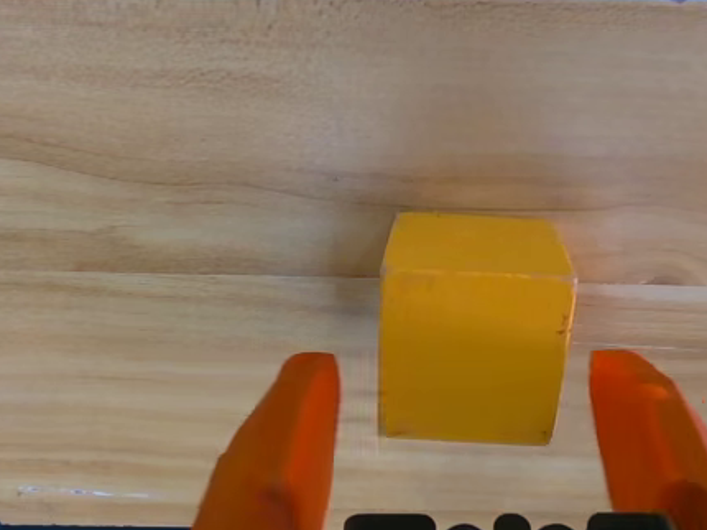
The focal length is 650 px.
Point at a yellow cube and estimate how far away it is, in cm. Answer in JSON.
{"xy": [477, 290], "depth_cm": 12.4}
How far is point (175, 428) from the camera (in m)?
0.188
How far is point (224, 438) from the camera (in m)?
0.189
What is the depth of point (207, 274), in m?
0.165
